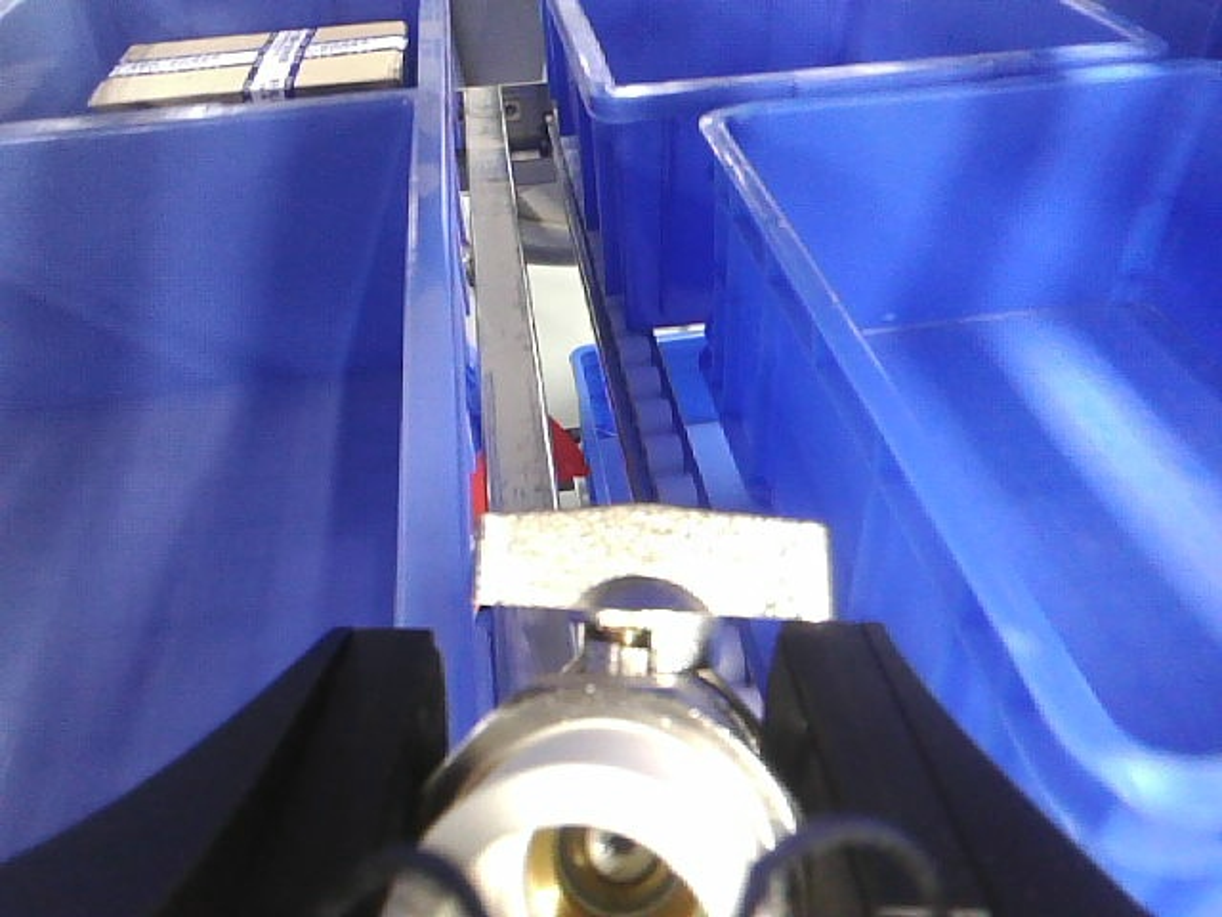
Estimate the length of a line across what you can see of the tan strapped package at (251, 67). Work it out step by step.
Actual span ≈ 24.4 cm
Edge pixels: (103, 81), (404, 53)
Span in the image = √((404 - 103)² + (81 - 53)²) = 302 px
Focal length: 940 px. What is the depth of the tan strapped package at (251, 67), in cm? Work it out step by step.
Distance = focal length × actual span / span in the image = 940 × 24.4 / 302 = 75.9 cm
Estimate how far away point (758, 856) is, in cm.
8.5
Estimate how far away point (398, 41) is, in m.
0.80
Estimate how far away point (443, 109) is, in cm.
49.4
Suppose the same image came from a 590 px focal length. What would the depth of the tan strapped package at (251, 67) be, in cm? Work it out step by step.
Distance = focal length × actual span / span in the image = 590 × 24.4 / 302 = 47.7 cm
